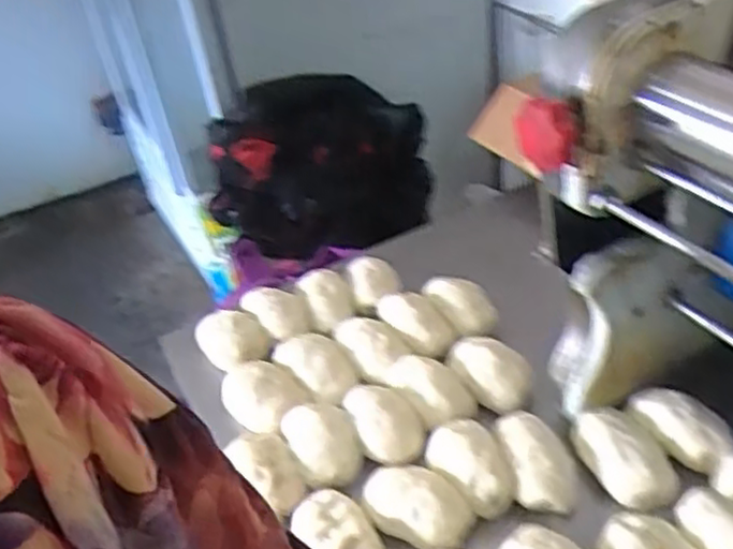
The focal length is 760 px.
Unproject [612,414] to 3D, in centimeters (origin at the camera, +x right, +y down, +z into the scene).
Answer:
(20.3, 11.6, 63.0)

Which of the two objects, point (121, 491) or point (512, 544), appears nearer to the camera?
point (121, 491)

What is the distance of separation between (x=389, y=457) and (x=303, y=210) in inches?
20.61

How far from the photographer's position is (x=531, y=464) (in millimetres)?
593

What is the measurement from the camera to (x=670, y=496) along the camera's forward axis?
57.8 centimetres

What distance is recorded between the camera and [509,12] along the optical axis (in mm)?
1298

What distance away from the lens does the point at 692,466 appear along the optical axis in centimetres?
60.6

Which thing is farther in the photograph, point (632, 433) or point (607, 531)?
point (632, 433)

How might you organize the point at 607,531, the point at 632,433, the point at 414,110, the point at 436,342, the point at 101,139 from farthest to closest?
the point at 101,139 → the point at 414,110 → the point at 436,342 → the point at 632,433 → the point at 607,531

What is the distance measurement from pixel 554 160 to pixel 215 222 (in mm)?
807

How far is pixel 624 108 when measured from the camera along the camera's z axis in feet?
1.523

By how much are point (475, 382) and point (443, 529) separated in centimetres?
15.3

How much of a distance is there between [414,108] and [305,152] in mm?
218

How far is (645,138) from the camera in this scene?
1.544 feet

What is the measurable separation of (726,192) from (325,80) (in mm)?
870

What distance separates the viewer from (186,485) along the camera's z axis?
229 mm

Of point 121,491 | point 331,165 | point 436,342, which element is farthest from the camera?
point 331,165

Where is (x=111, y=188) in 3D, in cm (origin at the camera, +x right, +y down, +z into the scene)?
(-85.3, -28.8, 254.6)

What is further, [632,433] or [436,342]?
[436,342]

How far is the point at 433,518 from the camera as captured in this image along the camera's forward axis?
574mm

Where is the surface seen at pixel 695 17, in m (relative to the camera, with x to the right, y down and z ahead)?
(0.193, -0.150, 0.446)

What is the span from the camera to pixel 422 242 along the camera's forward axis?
933mm

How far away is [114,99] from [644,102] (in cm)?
199.8
